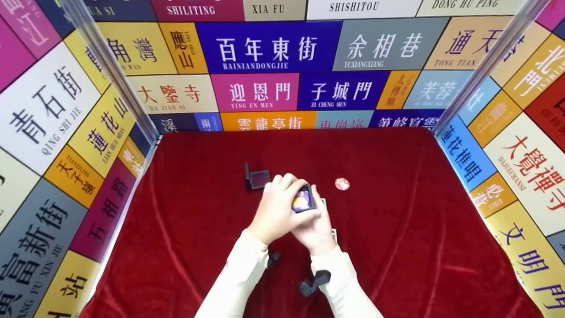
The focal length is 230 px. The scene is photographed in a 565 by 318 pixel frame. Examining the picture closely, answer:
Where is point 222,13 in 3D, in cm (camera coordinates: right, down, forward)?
(-14.5, -40.0, 62.4)

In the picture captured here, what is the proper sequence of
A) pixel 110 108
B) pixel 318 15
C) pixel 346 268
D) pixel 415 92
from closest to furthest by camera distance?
pixel 346 268 < pixel 318 15 < pixel 110 108 < pixel 415 92

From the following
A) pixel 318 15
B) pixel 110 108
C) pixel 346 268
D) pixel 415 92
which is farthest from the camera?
pixel 415 92

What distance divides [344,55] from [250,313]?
785 mm

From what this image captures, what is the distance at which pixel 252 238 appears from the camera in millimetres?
462

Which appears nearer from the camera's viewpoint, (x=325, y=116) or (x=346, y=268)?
(x=346, y=268)

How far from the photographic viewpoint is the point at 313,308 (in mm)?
573

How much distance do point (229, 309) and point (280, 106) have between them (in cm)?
68.7

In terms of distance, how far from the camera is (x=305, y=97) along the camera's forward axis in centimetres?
87.3

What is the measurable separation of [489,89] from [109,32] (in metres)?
1.215

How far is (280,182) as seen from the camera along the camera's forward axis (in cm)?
51.0

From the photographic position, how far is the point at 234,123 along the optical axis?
96.5 centimetres

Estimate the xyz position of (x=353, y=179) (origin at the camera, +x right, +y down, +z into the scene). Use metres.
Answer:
(0.267, 0.060, 0.812)

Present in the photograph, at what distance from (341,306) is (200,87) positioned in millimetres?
780

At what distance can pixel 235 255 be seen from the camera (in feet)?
1.510

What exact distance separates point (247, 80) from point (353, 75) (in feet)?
1.205

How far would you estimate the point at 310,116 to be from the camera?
0.945 m

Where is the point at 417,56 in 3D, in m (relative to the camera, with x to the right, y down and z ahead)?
(0.456, -0.343, 0.752)

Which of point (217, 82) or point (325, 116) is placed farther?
point (325, 116)

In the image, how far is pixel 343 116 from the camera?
95.1 cm

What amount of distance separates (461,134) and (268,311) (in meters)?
0.928

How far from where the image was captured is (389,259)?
0.652m

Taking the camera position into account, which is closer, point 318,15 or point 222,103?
point 318,15
